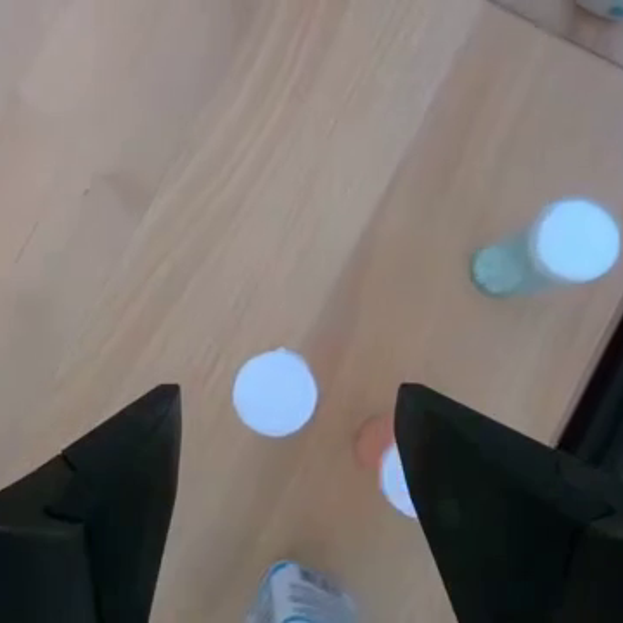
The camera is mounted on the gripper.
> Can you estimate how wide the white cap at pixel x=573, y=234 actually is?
About 0.027 m.
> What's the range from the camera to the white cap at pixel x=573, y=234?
The white cap at pixel x=573, y=234 sits about 0.179 m away.
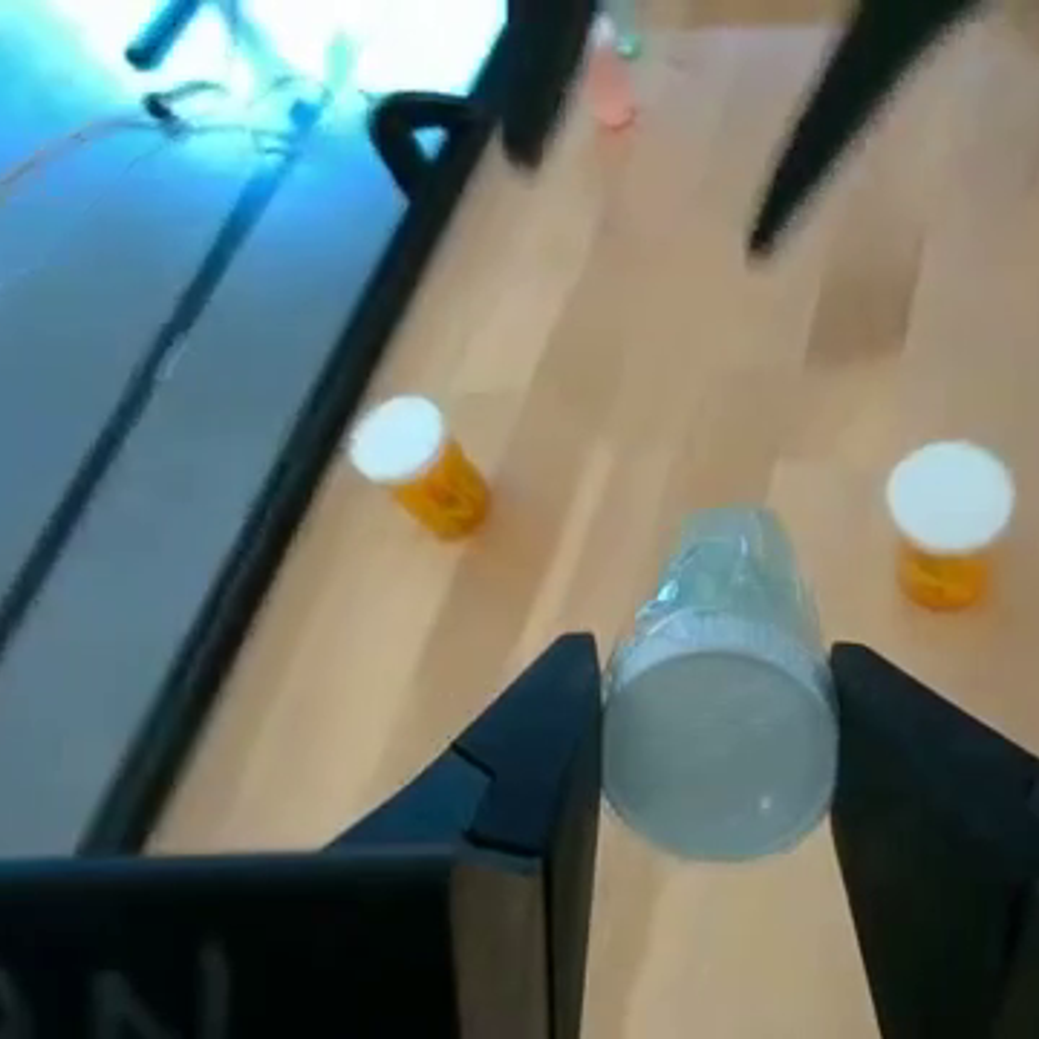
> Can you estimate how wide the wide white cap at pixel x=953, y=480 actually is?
About 0.045 m.
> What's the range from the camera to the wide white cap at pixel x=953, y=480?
The wide white cap at pixel x=953, y=480 sits about 0.345 m away.
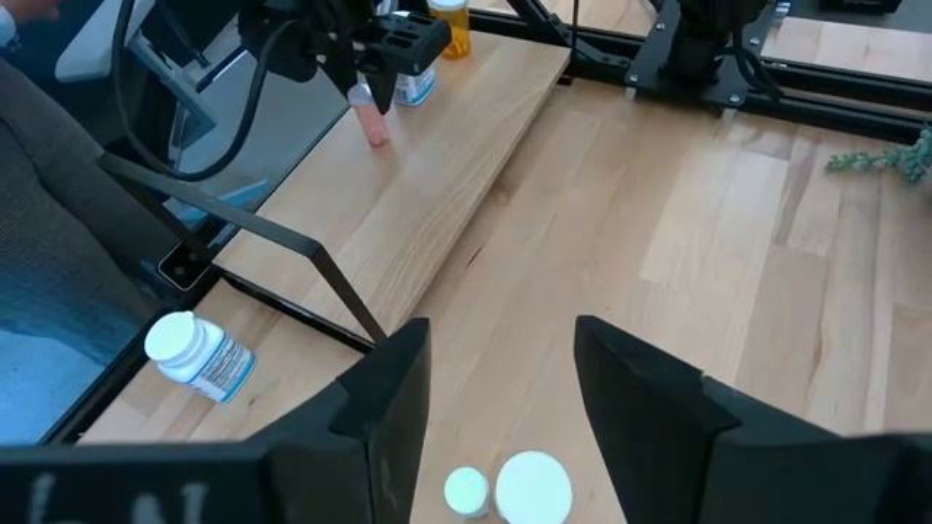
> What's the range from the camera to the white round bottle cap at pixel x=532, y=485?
The white round bottle cap at pixel x=532, y=485 sits about 0.280 m away.
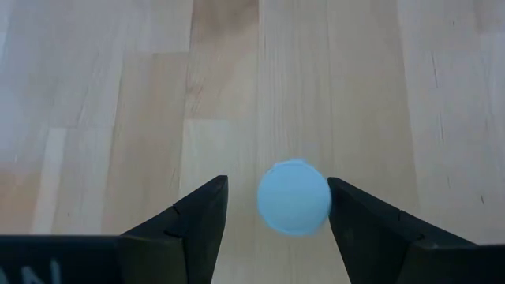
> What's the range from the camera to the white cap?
The white cap sits about 0.094 m away.
